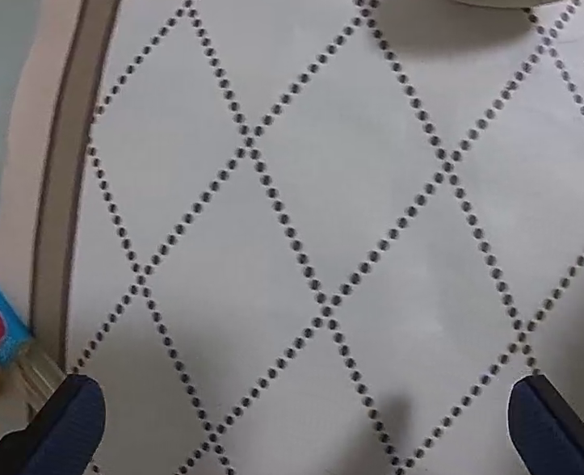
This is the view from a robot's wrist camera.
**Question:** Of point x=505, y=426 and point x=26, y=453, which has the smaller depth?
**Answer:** Point x=26, y=453

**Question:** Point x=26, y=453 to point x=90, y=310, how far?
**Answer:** 10.3 cm

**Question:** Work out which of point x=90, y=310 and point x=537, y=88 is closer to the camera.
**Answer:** Point x=537, y=88

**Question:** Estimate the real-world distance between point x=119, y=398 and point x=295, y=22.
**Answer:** 15.2 cm

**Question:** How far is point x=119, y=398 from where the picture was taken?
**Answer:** 17.3 cm

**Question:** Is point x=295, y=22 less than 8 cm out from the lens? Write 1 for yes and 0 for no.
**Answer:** 0

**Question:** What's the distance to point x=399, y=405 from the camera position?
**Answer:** 15.7 cm

